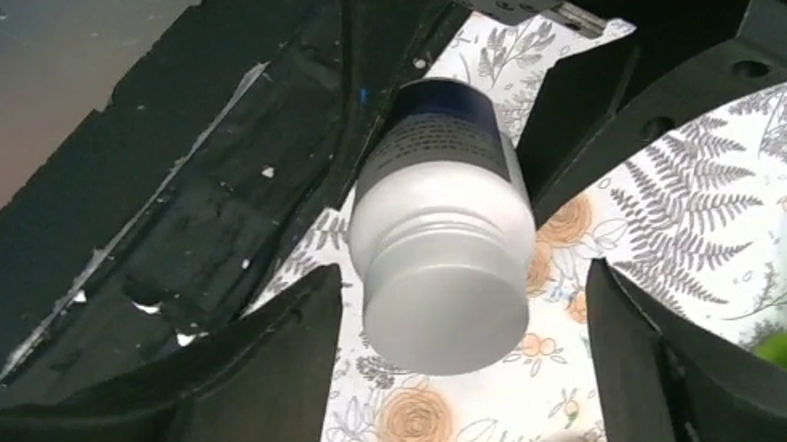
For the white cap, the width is 3.7 cm.
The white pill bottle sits 14.9 cm from the camera.
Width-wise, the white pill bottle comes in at 4.9 cm.
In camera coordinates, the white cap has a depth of 14.4 cm.
